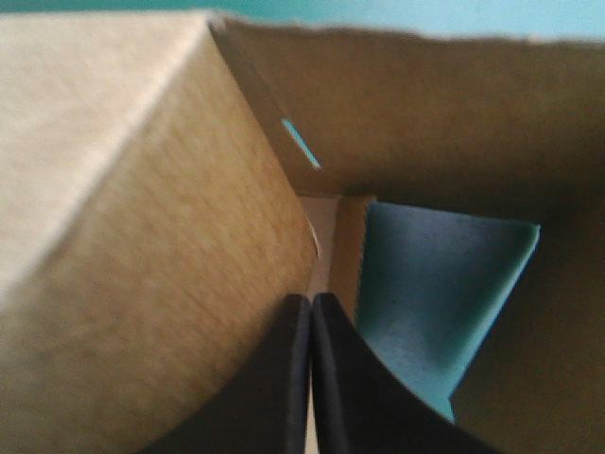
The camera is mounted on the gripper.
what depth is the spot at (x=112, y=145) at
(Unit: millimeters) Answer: Around 84 mm.
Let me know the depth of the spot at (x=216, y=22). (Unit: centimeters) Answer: Looks like 11.4 cm.
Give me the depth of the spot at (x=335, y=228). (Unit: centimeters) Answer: The spot at (x=335, y=228) sits about 27.3 cm away.
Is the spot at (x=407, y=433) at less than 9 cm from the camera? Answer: yes
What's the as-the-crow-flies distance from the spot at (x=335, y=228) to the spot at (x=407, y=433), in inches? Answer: Roughly 8.3 in.
